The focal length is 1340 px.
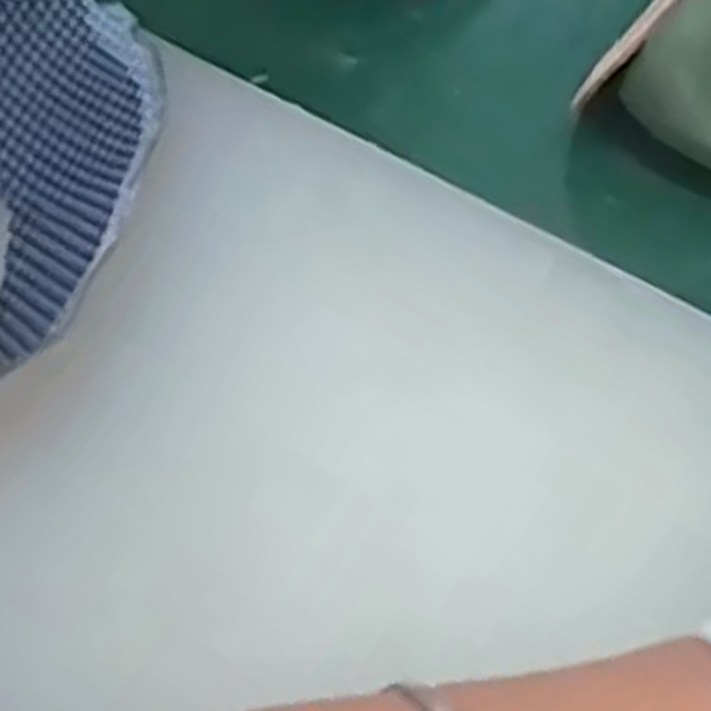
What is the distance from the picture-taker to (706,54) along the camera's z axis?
479 mm

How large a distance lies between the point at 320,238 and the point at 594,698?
191mm

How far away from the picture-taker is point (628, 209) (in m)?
0.508

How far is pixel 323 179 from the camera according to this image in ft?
1.459

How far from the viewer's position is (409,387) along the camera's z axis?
0.453m

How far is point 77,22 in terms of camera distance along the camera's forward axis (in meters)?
0.504

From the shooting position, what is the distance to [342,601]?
1.518 feet

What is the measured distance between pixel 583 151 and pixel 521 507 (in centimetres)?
14.9

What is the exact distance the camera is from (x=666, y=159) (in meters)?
0.508

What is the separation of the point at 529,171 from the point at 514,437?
0.122m

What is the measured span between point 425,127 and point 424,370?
0.128 meters

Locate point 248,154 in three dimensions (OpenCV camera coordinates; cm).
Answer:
(-3.5, -6.7, 44.6)

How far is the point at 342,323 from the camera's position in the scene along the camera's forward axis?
1.472 feet

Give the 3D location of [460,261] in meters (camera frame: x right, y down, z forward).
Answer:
(0.036, -0.031, 0.445)

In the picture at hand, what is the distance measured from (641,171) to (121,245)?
205 millimetres

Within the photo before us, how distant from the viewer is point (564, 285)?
17.47 inches

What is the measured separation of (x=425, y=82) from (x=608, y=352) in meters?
0.160

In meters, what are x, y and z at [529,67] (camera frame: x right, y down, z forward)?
(0.072, -0.119, 0.544)
